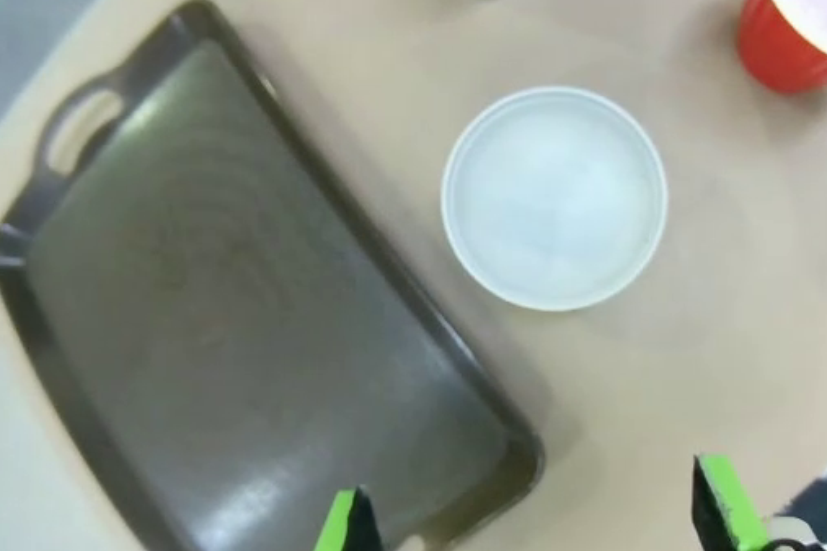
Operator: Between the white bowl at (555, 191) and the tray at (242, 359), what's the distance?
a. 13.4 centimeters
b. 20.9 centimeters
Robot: b. 20.9 centimeters
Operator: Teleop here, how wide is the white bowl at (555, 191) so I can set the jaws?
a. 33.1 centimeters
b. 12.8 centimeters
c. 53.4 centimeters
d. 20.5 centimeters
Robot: b. 12.8 centimeters
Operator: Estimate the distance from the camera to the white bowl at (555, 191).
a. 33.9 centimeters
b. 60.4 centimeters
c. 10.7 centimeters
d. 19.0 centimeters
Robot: a. 33.9 centimeters
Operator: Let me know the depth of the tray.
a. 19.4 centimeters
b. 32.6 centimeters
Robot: b. 32.6 centimeters
